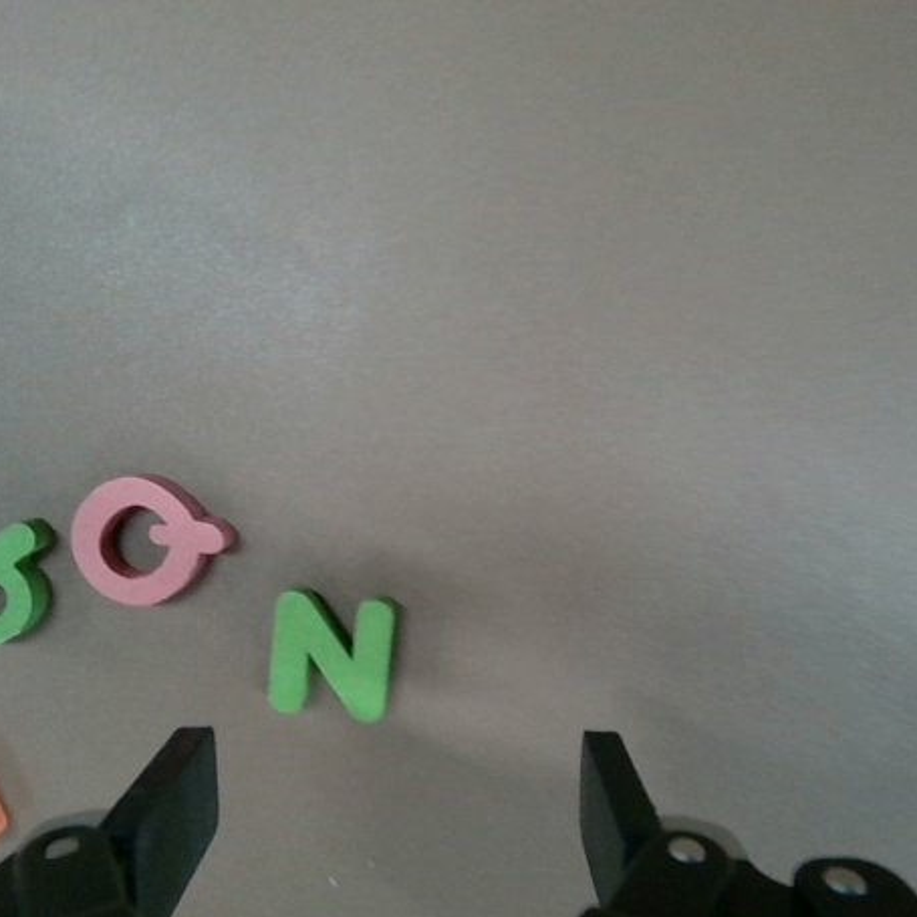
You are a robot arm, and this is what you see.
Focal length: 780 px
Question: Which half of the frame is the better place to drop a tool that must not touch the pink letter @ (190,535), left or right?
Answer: right

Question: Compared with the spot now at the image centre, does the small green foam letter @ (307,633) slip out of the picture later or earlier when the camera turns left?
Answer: later

